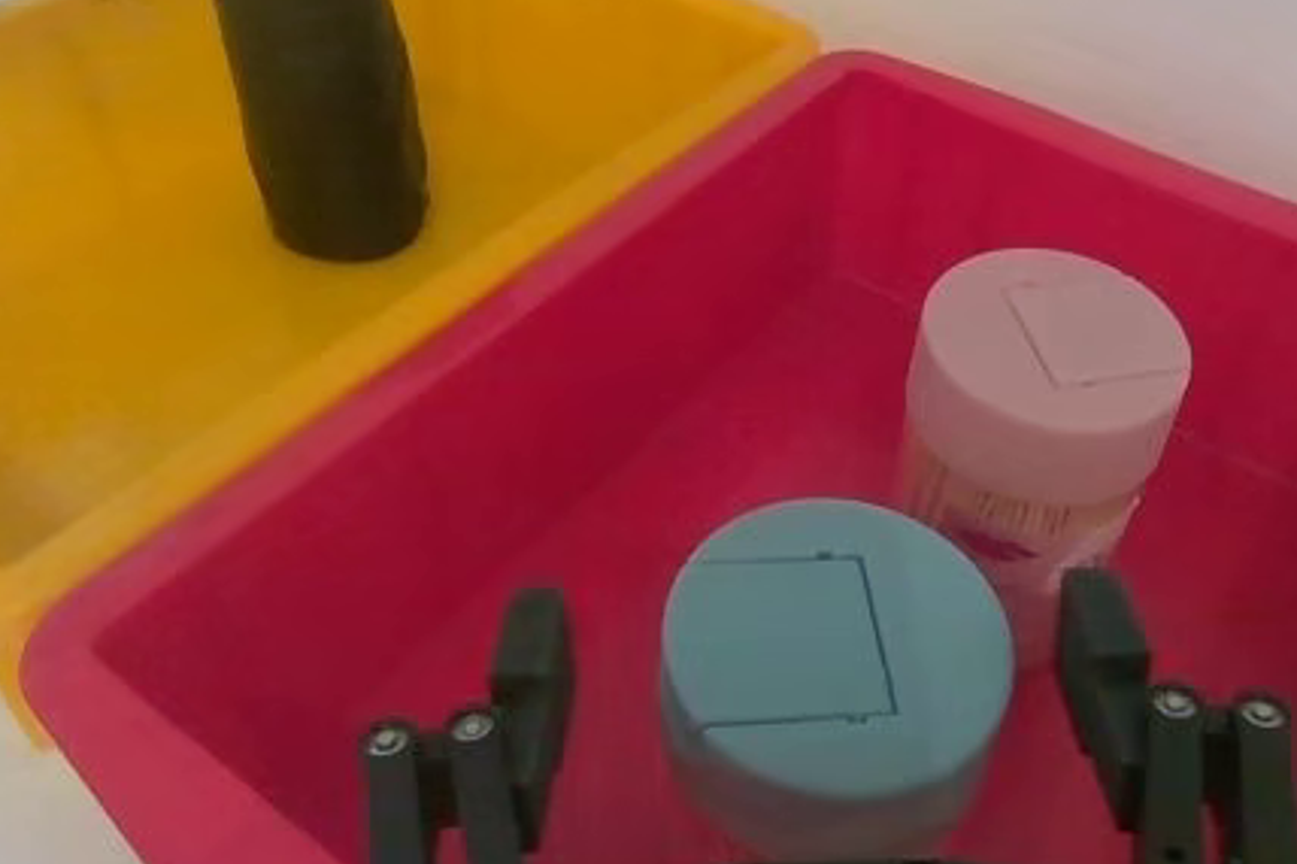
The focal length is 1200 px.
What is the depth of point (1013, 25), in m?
0.38
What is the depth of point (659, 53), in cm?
35.0
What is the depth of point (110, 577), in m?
0.18
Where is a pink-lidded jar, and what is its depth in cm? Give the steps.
Pixel: (1050, 362)
Opposite edges: (907, 399), (1138, 498)
Span in pixels = sqrt((1138 - 907)**2 + (498 - 399)**2) = 251 px
Real span ~ 4.6 cm
Distance = focal length * real span / span in pixels = 1200 * 4.6 / 251 = 22.0 cm
